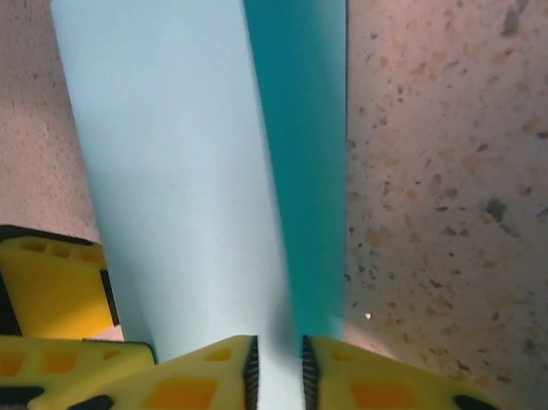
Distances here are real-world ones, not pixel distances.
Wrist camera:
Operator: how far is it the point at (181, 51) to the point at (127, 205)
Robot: Around 1.9 in.
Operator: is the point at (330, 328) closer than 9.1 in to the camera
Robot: Yep.
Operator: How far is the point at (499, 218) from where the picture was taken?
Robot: Around 2.8 in.
